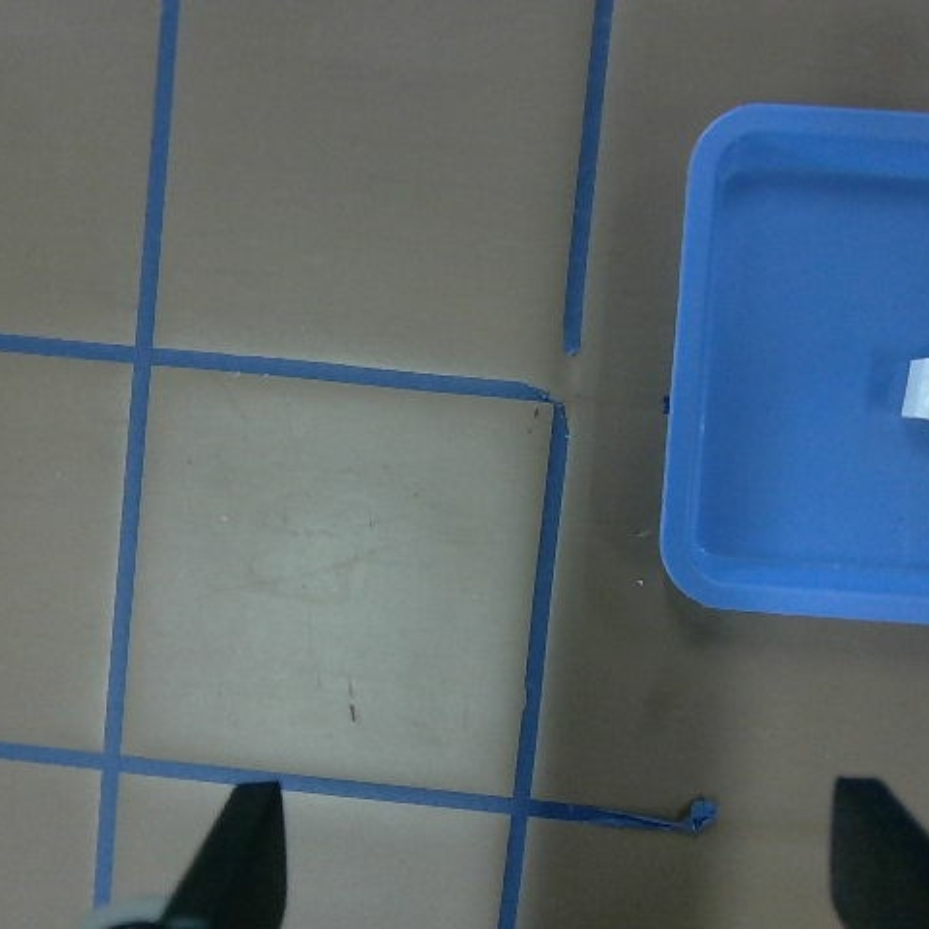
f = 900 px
Query: Determine if the end effector, advanced 20 cm along its pointing direction, would still be short of the blue tray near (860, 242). Reply YES or NO.
Result: YES.
Query: Which vertical way does the arm shift, in its camera's picture, to aim straight at the blue tray?
Result: Up.
Query: is the blue tray left of the jaws
Reply YES or NO.
Result: NO.
